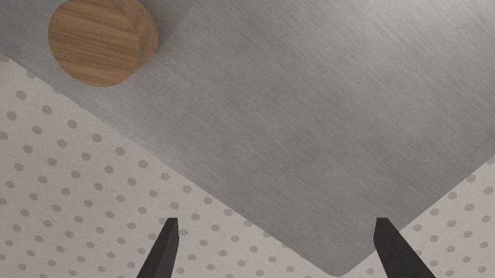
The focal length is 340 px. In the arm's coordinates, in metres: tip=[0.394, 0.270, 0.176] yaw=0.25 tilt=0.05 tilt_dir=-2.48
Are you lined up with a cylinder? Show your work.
Cylinder: at (102, 38)
Where the gripper would land: (273, 114)
Gap right in the image ≈ -0.078 m
Gap up in the image ≈ 0.047 m
Image right, in the arm's axes = (cos(yaw), sin(yaw)) = (cos(0.25), sin(0.25)) = (0.969, 0.247)
Image up, in the arm's axes = (-sin(yaw), cos(yaw)) = (-0.247, 0.969)
Move = gap right * image right + gap up * image up = -0.078 * (0.969, 0.247) + 0.047 * (-0.247, 0.969) = (-0.087, 0.026) m
Goal = tip + move = (0.394, 0.270) + (-0.087, 0.026) = (0.307, 0.296) m
Length of the move = sqrt((-0.087)^2 + 0.026^2) = 0.091 m
Lined up (within 0.02 m)? 0.091 >= 0.02, so no
